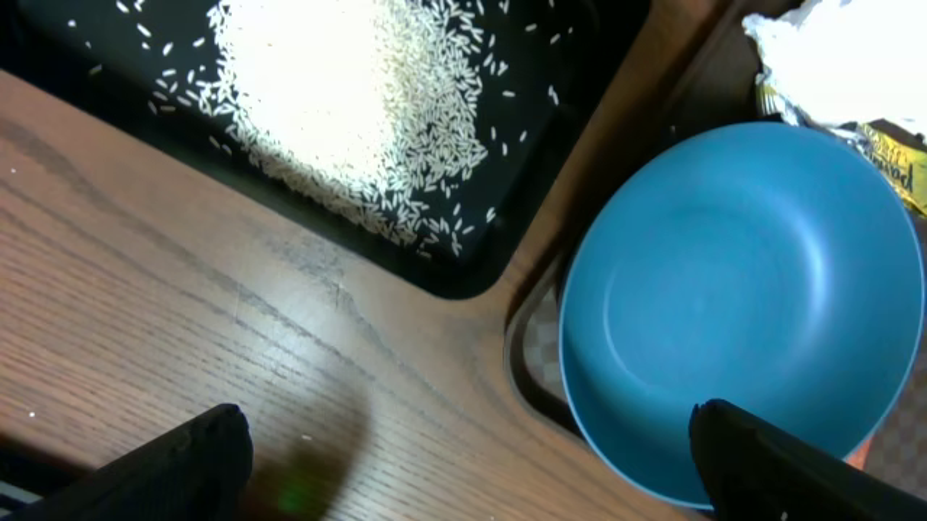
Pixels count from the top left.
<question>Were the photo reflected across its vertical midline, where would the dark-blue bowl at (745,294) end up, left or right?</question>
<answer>left</answer>
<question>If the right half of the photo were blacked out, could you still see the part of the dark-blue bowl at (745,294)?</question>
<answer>no</answer>
